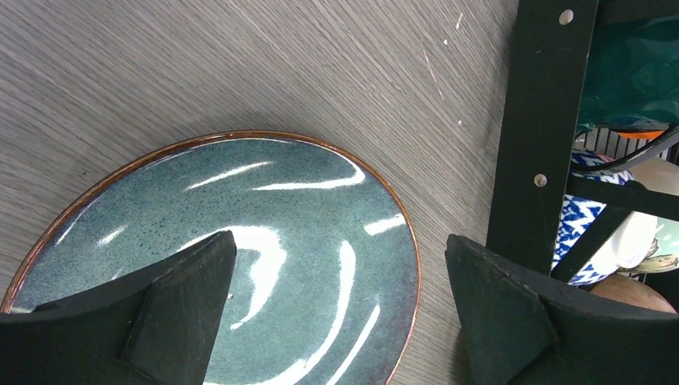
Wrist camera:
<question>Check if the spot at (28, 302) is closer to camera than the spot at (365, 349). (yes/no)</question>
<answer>Yes.</answer>
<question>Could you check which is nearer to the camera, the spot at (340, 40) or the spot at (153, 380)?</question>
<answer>That would be the spot at (153, 380).</answer>
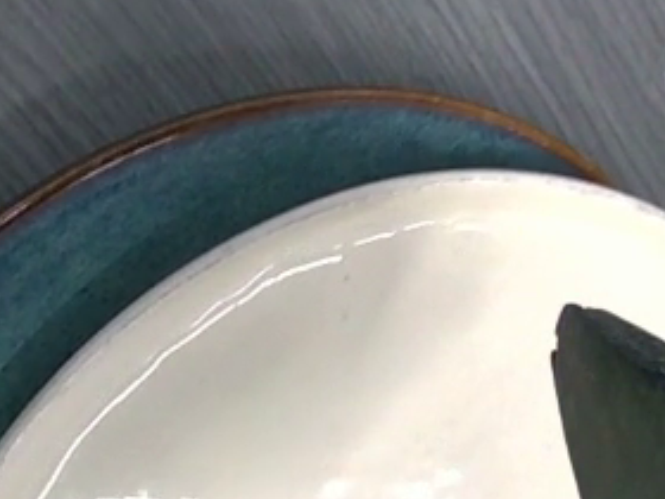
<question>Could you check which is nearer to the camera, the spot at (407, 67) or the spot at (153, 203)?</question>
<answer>That would be the spot at (153, 203).</answer>
